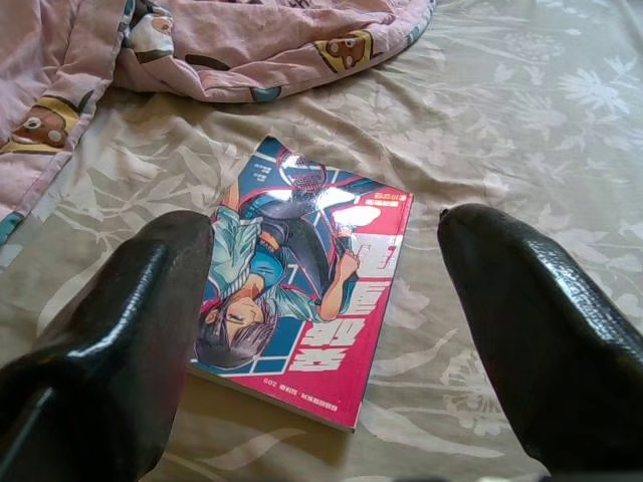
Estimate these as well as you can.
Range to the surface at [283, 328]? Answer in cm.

Approx. 25.3cm

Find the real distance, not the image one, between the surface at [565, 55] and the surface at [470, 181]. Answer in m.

Approx. 0.324m

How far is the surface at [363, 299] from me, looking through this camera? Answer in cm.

Approx. 27.5cm

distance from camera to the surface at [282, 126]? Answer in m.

Approx. 0.390m

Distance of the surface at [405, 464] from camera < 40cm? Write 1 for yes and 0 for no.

1

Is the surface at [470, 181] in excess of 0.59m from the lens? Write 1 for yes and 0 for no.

0

